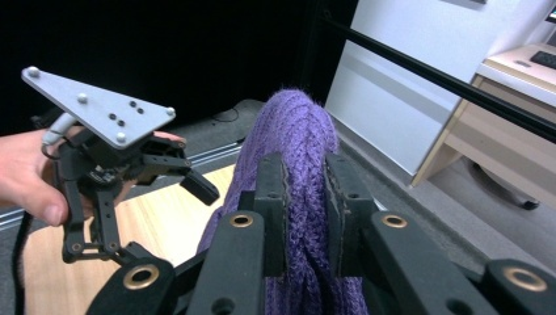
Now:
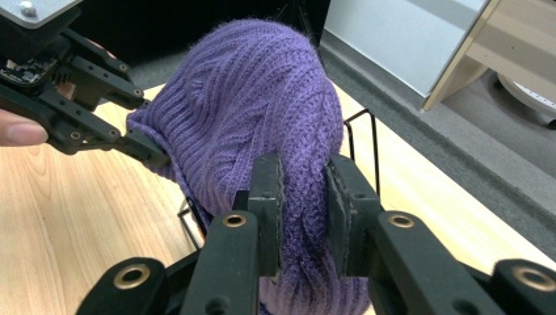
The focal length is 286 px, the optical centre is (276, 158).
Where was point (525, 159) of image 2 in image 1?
[504, 237]
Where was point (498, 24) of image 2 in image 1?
[468, 122]
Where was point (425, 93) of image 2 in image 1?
[412, 172]
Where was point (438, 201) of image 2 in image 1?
hidden
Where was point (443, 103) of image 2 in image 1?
[429, 180]
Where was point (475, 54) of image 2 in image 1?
[452, 143]
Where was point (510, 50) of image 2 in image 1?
[480, 143]
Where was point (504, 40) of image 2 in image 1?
[473, 134]
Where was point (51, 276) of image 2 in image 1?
out of view
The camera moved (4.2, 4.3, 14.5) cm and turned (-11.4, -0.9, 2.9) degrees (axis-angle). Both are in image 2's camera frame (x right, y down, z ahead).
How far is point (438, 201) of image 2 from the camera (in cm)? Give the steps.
Same point in image 1: hidden, so can't triangulate
Depth by eye ≈ 38.5 cm
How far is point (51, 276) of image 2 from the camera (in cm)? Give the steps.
Same point in image 1: out of view, so can't triangulate
Depth by eye ≈ 29.2 cm
